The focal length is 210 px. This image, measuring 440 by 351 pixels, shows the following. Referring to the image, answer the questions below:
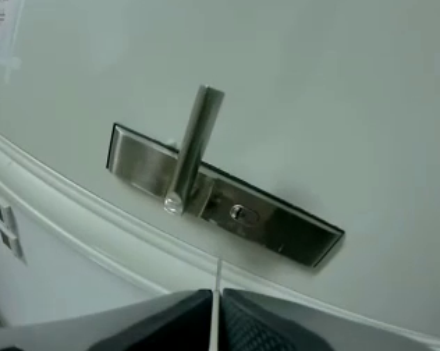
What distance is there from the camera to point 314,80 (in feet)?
0.645

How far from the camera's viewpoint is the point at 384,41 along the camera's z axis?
0.165 metres

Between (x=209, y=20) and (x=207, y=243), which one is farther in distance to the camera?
(x=207, y=243)

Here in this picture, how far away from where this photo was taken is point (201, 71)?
0.719 ft

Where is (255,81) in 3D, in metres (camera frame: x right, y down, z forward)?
(0.037, -0.098, 0.210)

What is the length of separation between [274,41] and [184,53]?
0.097m

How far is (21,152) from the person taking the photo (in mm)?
324

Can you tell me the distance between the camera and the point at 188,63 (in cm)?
21.9

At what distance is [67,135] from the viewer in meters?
0.286

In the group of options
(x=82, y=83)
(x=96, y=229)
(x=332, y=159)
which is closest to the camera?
(x=332, y=159)

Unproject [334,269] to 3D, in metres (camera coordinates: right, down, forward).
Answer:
(0.164, 0.132, 0.262)

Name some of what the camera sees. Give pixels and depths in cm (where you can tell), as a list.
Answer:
- lock plate [288,227]: 24.6 cm
- lever handle [198,137]: 17.7 cm
- key [218,273]

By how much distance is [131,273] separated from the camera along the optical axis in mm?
315

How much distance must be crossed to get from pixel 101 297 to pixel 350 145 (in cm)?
57.1

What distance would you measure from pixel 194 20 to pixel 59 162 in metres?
0.305

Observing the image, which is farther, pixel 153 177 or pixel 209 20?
pixel 153 177

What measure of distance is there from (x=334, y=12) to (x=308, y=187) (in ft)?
0.620

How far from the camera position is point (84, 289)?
42.2 cm
